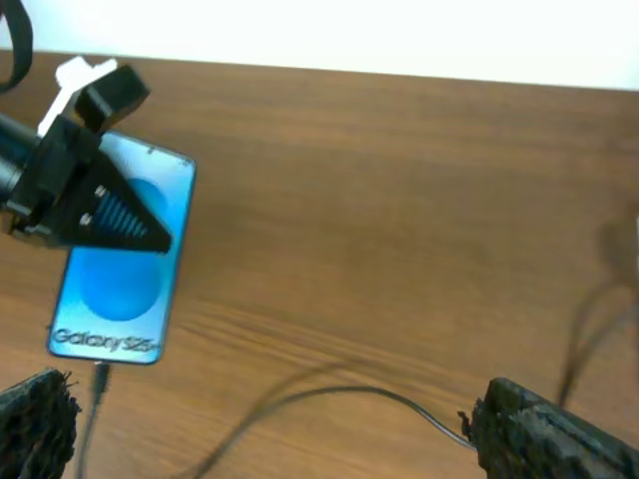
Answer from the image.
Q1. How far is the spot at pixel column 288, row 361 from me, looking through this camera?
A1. That's 40.9 cm.

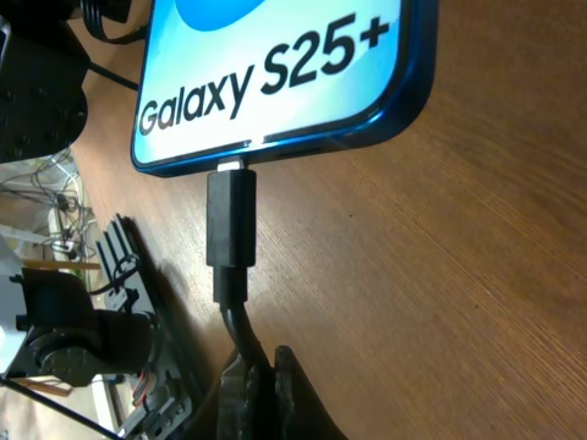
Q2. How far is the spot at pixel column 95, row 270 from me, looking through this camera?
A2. That's 206.6 cm.

